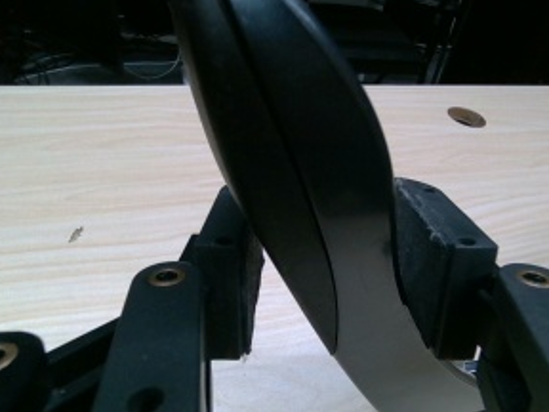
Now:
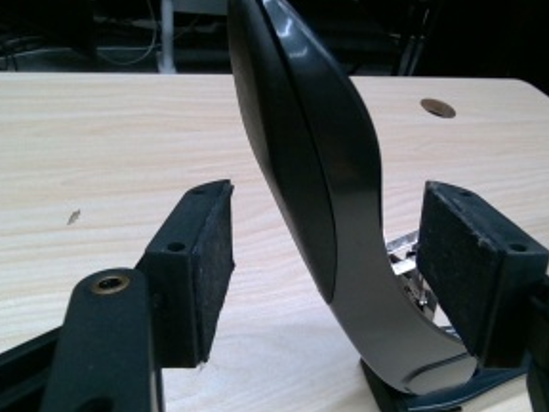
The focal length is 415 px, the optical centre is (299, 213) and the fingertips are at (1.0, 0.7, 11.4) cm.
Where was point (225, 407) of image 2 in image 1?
out of view
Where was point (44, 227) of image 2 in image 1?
[45, 245]
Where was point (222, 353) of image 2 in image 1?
[224, 387]
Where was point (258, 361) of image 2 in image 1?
[264, 396]
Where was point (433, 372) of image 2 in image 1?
out of view
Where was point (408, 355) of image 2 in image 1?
[430, 407]
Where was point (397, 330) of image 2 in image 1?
[417, 385]
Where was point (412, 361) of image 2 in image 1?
out of view
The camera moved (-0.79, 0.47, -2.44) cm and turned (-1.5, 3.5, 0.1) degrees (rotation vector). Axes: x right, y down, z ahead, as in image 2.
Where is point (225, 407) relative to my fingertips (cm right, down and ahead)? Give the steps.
Match in image 1: out of view, so can't triangulate
Depth ~ 23.1 cm
Right of the camera = (x - centre x) * depth / focal length = (225 - 299) * 23.1 / 415 = -4.1 cm
Down from the camera = (y - centre y) * depth / focal length = (407 - 213) * 23.1 / 415 = 10.8 cm
Offset = (right, down, depth) - fingertips = (-4.1, 10.8, 23.1) - (1.0, 0.7, 11.4) = (-5.1, 10.1, 11.7) cm
Between the fingers? no
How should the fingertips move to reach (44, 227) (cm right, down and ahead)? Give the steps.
Match in image 1: (45, 245)
Lens distortion: small
With the camera's turn undone = (45, 245) rotated by (1.5, -3.5, -0.1) degrees = (9, 236)
Shift in x = 9 - 44 = -35 px
Pixels from centre = 9 - 299 = -290 px
Depth = (focal length * move right - pixels from centre * move ahead) / shift = (415 * (-0.79) - (-290) * (-2.44)) / (-35) = (-327.85 - 707.6) / (-35) = -1035.45 / (-35) = 29.6 cm
Right of the camera ~ -18.3 cm
Down from the camera ~ 1.0 cm
Offset = (right, down, depth) - fingertips = (-18.3, 1.0, 29.6) - (1.0, 0.7, 11.4) = (-19.3, 0.3, 18.2) cm
Between the fingers? no
